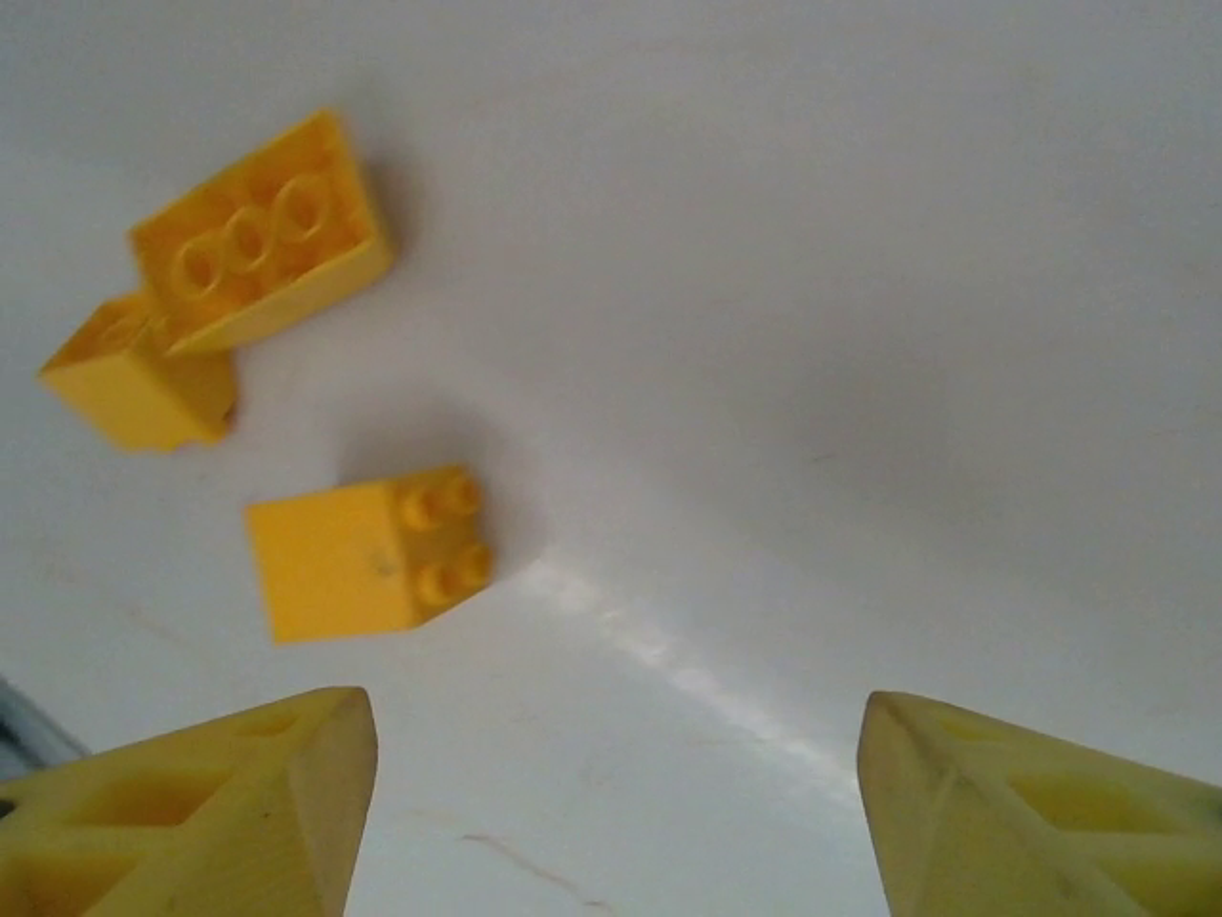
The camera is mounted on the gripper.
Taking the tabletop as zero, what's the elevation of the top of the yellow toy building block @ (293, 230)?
2.4 centimetres
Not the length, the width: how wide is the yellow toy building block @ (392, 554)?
3.1 centimetres
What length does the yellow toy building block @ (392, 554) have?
4.8 centimetres
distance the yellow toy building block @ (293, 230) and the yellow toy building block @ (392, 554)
7.5 centimetres
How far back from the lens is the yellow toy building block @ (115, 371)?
17.6 centimetres
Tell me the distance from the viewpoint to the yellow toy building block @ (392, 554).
15.2 centimetres
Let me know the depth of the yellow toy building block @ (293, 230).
16.4 centimetres
